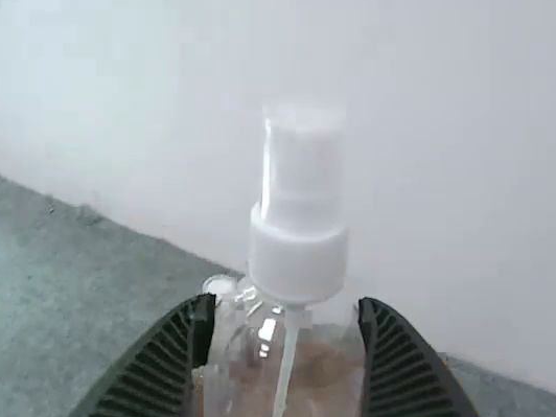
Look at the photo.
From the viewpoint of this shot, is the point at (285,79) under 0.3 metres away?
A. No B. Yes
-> A
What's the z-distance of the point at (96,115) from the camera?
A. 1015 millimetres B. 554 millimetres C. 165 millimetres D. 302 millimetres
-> B
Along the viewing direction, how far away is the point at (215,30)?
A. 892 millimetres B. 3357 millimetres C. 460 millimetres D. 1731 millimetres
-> C
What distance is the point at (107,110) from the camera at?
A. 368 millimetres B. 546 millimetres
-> B
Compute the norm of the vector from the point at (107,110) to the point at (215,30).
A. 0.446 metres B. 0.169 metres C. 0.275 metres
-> B
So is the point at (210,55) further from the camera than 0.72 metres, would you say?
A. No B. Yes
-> A
